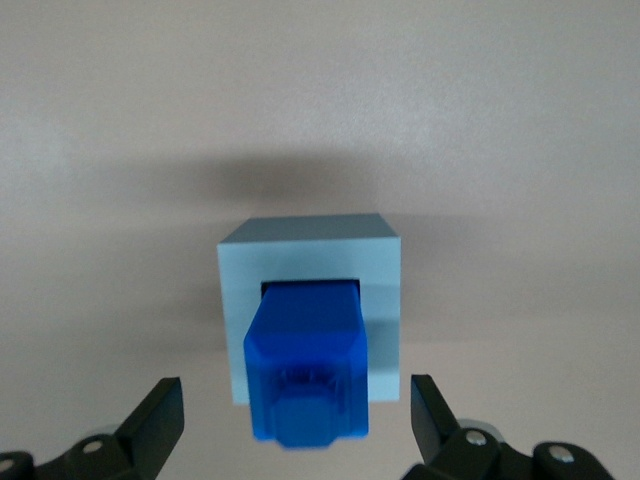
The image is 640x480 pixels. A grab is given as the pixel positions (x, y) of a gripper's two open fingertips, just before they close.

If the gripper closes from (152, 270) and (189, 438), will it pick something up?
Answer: No

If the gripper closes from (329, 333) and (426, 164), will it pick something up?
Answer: No

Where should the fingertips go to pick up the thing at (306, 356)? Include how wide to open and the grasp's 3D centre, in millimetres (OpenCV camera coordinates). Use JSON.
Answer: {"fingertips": [[210, 370], [409, 363]], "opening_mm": 83, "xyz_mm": [-6, 53, 161]}

